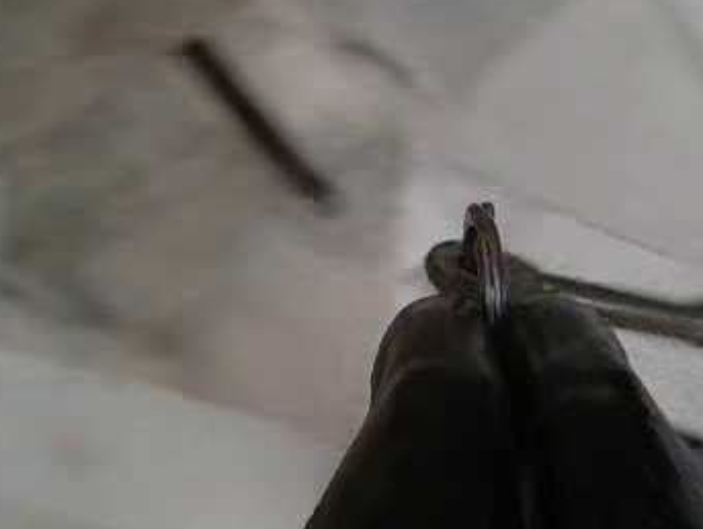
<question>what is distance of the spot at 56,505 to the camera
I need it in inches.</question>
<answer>26.5 in</answer>
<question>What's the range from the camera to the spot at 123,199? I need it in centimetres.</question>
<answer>69.8 cm</answer>
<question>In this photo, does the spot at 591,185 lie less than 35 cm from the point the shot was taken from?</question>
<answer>No</answer>
